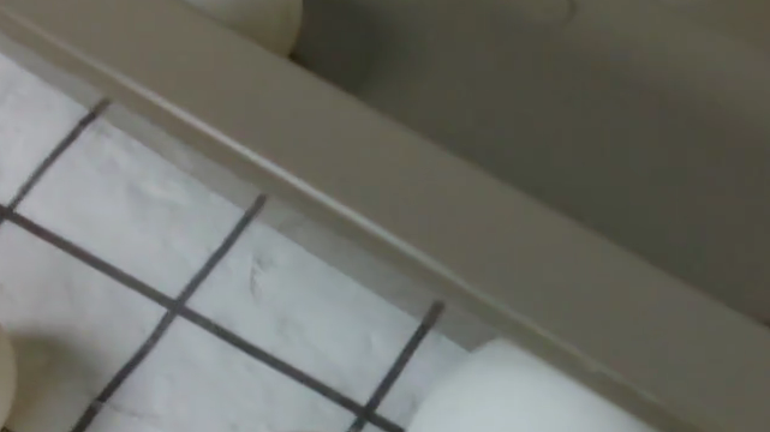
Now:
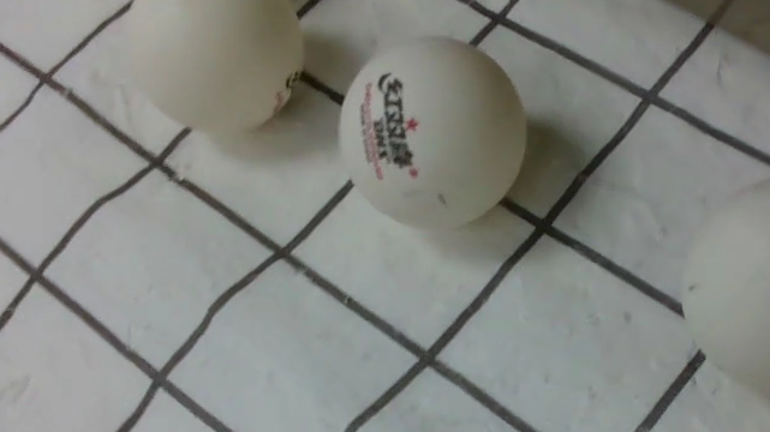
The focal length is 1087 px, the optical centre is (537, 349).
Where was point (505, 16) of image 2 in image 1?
[13, 209]
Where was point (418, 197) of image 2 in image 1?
out of view
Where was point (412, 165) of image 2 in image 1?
out of view
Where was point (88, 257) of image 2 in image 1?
out of view
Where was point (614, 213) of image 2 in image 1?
out of view
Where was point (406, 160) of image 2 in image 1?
out of view
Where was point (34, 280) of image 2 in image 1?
out of view
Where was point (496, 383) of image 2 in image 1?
out of view
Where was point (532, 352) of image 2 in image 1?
out of view
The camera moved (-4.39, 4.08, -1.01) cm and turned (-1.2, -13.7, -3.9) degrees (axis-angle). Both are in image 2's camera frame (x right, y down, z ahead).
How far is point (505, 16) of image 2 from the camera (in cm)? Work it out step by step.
In image 1: (13, 209)
Lens distortion: small
Without the rotation = (13, 209) rotated by (1.2, 13.7, 3.9) degrees = (314, 173)
Parallax in x = 314 - 505 = -191 px
Pixels from centre = 314 - 537 = -223 px
Depth = (focal length * move right - pixels from centre * move ahead) / parallax = (1087 * (-4.39) - (-223) * (-1.01)) / (-191) = (-4771.93 - 225.23) / (-191) = -4997.16 / (-191) = 26.2 cm
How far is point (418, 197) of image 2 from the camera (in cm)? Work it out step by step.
In image 1: out of view, so can't triangulate
Estimated depth: about 22.1 cm
